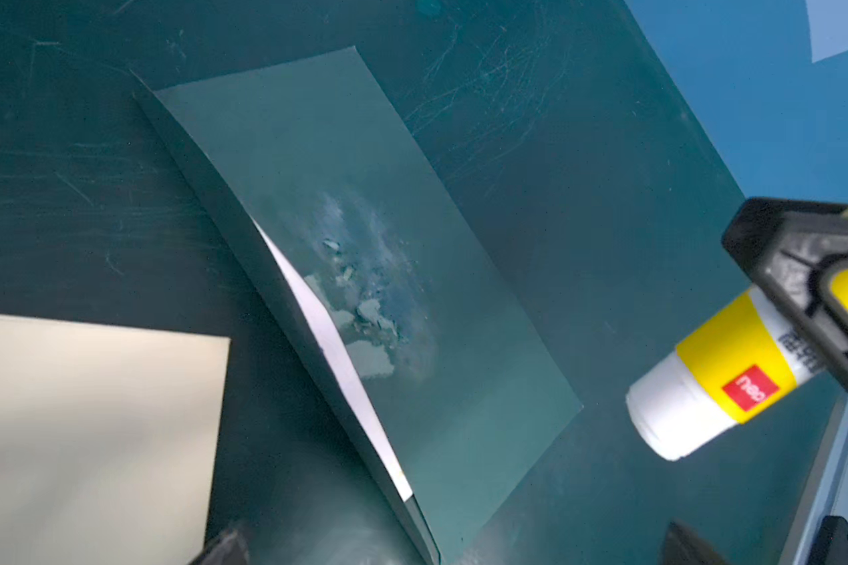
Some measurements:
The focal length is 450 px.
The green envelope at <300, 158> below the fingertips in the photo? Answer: No.
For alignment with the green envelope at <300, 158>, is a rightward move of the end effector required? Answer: no
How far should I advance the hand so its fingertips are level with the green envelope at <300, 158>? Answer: Looking down the gripper's axis, the fingertips are behind the green envelope at <300, 158> by 14.2 centimetres.
